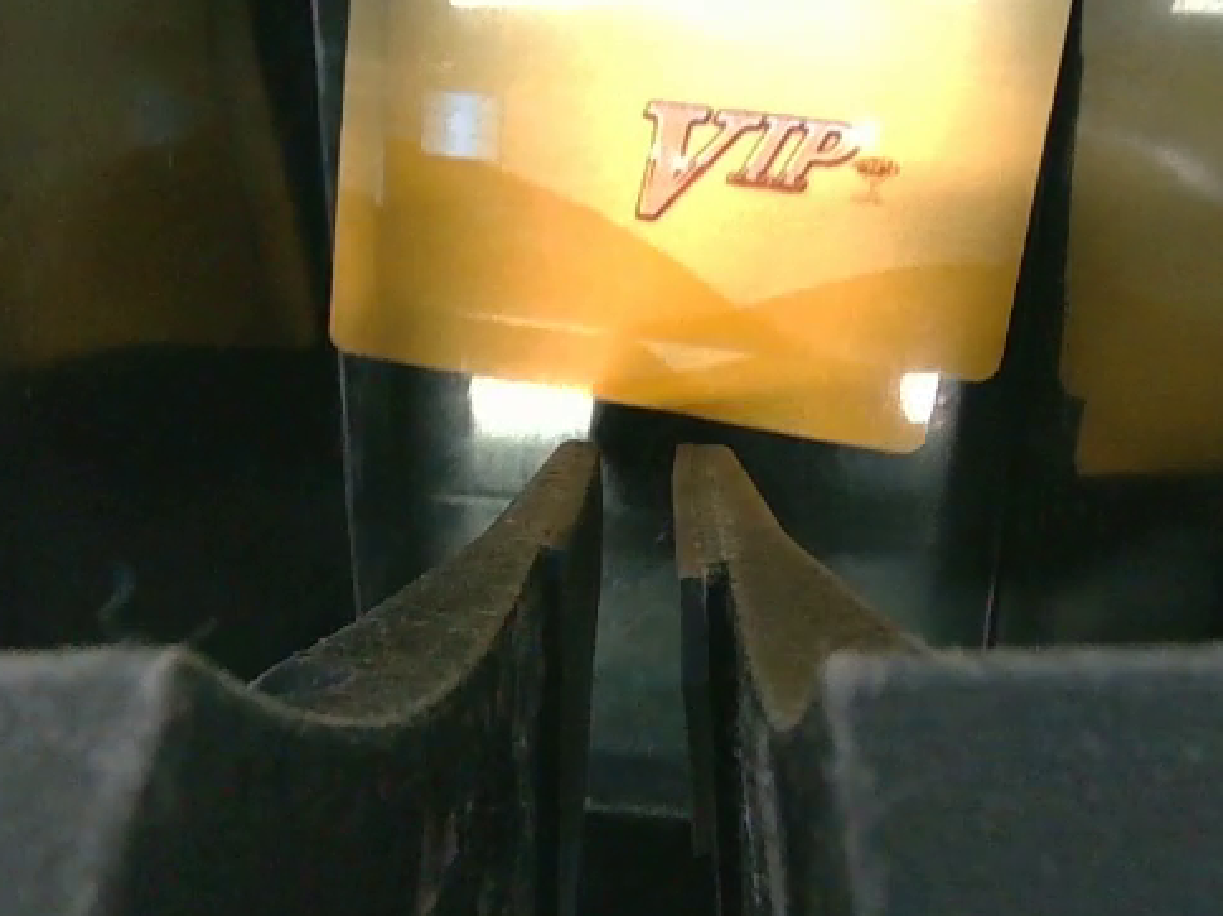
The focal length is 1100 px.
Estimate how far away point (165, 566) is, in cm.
12.2
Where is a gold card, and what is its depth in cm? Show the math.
Pixel: (687, 215)
Opposite edges: (345, 139), (1027, 212)
Size in pixels = sqrt((1027 - 345)**2 + (212 - 139)**2) = 686 px
True size ~ 9.0 cm
Distance from the camera = focal length * true size / size in pixels = 1100 * 9.0 / 686 = 14.4 cm
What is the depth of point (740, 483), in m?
0.13
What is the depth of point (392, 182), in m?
0.15
